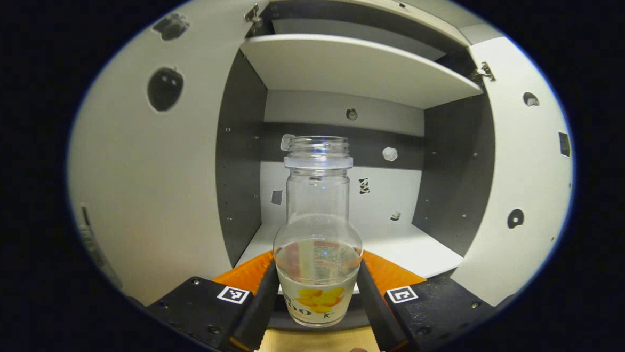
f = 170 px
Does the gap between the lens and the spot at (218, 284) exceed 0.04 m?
Yes
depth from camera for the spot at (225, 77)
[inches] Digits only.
6.2
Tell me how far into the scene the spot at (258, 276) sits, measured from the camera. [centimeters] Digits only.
9.4
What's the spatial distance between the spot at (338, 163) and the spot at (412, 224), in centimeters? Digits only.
52.9
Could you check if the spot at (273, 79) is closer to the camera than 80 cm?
Yes
